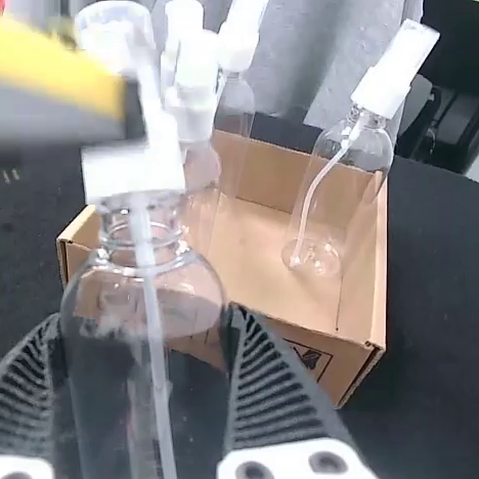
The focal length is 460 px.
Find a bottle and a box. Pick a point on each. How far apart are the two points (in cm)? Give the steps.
Bottle: pixel (351, 159), depth ≈ 24.5 cm
Box: pixel (333, 319), depth ≈ 26.3 cm
Difference in the image plane ≈ 8.8 cm
Depth difference = 26.3 − 24.5 = 1.8 cm
Straight-line distance = √(difference in the image plane² + depth difference²) = √(8.8² + 1.8²) = 9.0 cm
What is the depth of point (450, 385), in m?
0.240
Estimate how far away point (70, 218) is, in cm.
30.7
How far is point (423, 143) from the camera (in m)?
1.113
